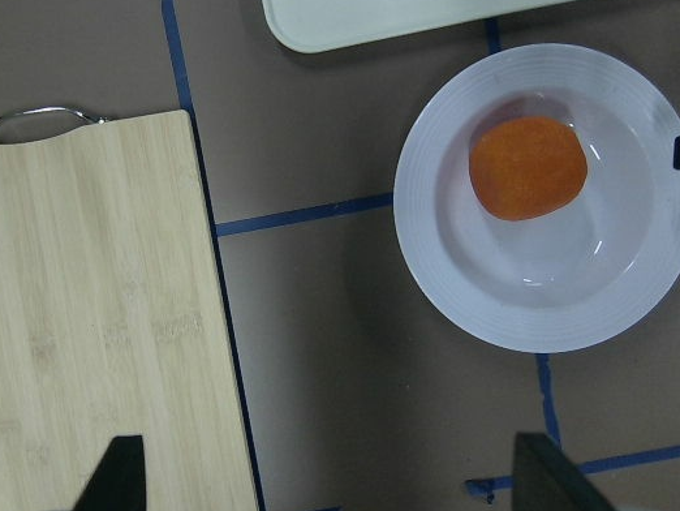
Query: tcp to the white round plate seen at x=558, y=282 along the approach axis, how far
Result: 30.4 centimeters
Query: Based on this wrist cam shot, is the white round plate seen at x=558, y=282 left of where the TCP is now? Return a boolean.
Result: False
